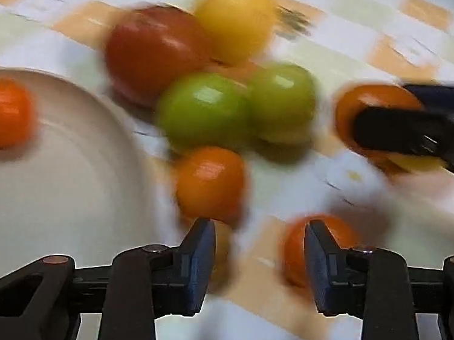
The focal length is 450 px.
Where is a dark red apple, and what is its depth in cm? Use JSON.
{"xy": [157, 45], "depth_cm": 24.8}
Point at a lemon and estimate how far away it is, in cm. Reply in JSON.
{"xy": [237, 18], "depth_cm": 28.6}
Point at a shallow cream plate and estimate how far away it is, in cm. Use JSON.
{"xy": [77, 195], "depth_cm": 21.8}
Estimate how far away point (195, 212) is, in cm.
20.7
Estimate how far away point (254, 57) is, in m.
0.309
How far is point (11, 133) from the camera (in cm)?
22.0
